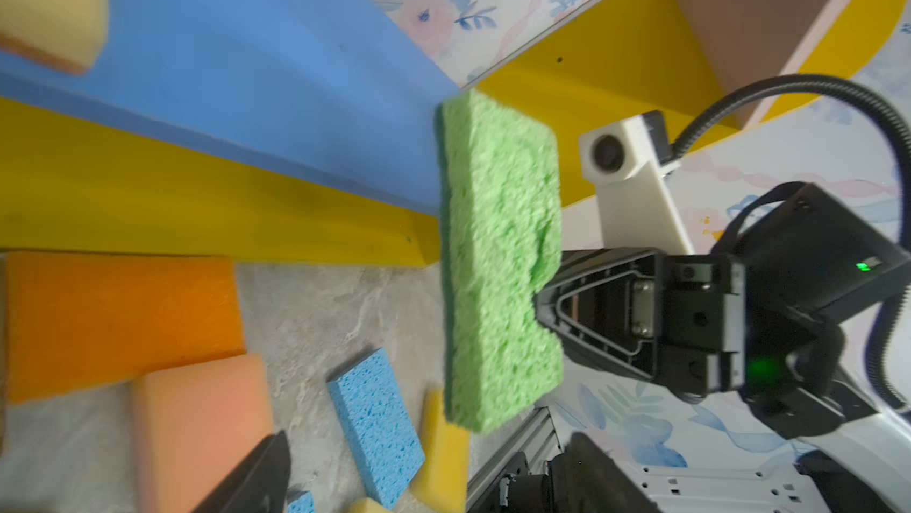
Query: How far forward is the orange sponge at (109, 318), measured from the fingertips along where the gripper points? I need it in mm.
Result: Approximately 104 millimeters.
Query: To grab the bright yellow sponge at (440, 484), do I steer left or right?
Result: I'm going with right.
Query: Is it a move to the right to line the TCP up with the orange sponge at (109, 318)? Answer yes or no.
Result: No
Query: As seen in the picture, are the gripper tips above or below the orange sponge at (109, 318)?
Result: The gripper tips appear below the orange sponge at (109, 318) in the picture.
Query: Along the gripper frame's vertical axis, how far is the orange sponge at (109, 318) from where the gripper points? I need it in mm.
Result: The TCP, moving up or down in the gripper's own frame to center on the orange sponge at (109, 318), needs to go 37 millimeters down.
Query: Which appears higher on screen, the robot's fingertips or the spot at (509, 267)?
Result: In the picture, the spot at (509, 267) appears higher than the robot's fingertips.
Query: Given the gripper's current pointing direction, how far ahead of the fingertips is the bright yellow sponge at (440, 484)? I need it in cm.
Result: Around 17.2 centimeters forward.
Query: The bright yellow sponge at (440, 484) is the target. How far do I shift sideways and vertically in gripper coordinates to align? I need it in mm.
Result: Move the gripper 17 millimeters right and 291 millimeters down.
